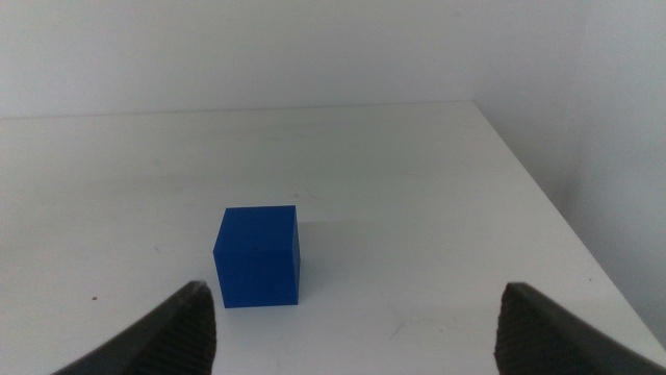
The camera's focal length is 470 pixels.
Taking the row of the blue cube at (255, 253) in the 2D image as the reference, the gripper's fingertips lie below it.
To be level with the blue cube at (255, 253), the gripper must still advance 16.3 centimetres.
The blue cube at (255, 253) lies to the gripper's left.
